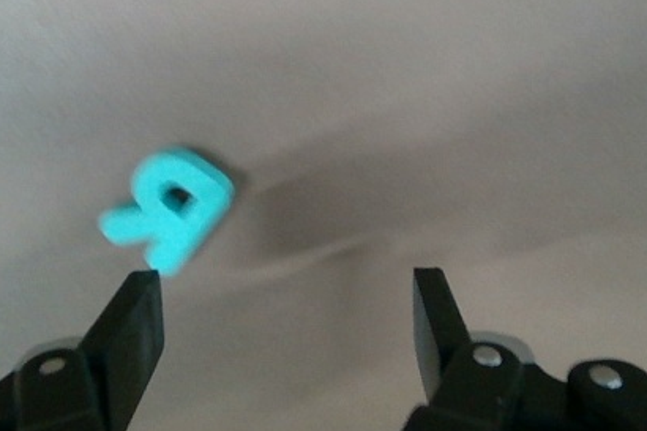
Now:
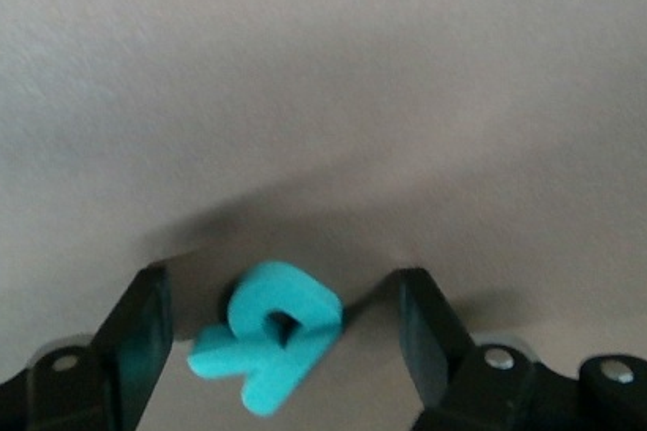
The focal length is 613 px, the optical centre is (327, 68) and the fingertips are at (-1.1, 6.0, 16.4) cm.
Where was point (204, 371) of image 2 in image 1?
[115, 237]
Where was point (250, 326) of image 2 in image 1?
[150, 196]
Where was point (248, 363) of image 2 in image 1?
[153, 232]
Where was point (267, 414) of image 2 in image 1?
[169, 274]
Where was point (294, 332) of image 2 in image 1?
[189, 204]
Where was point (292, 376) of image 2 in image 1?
[189, 242]
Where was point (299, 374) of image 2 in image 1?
[195, 240]
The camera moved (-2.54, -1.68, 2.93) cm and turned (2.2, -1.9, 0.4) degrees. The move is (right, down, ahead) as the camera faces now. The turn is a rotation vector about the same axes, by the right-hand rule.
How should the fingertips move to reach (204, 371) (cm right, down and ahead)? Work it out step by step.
Same point in image 1: (115, 237)
Lens distortion: small
Without the rotation = (115, 237) rotated by (-2.2, 1.9, -0.4) degrees = (137, 262)
Parallax in y = 262 - 371 = -109 px
Pixels from centre = 262 - 68 = 194 px
Depth = (focal length × move down - pixels from centre × move ahead) / parallax = (613 × (-1.68) - 194 × 2.93) / (-109) = (-1029.84 - 568.42) / (-109) = -1598.26 / (-109) = 14.7 cm
Right of the camera = (x - centre x) × depth / focal length = (204 - 327) × 14.7 / 613 = -2.9 cm
Down from the camera = (y - centre y) × depth / focal length = (371 - 68) × 14.7 / 613 = 7.3 cm
Offset = (right, down, depth) - fingertips = (-2.9, 7.3, 14.7) - (-1.1, 6.0, 16.4) = (-1.8, 1.3, -1.7) cm
Between the fingers? maybe
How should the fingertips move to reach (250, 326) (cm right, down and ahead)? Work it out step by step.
Same point in image 1: (150, 196)
Lens distortion: small
Without the rotation = (150, 196) rotated by (-2.2, 1.9, -0.4) degrees = (171, 221)
Parallax in y = 221 - 326 = -105 px
Pixels from centre = 221 - 68 = 153 px
Depth = (focal length × move down - pixels from centre × move ahead) / parallax = (613 × (-1.68) - 153 × 2.93) / (-105) = (-1029.84 - 448.29) / (-105) = -1478.13 / (-105) = 14.1 cm
Right of the camera = (x - centre x) × depth / focal length = (250 - 327) × 14.1 / 613 = -1.8 cm
Down from the camera = (y - centre y) × depth / focal length = (326 - 68) × 14.1 / 613 = 5.9 cm
Offset = (right, down, depth) - fingertips = (-1.8, 5.9, 14.1) - (-1.1, 6.0, 16.4) = (-0.7, -0.1, -2.3) cm
Between the fingers? yes
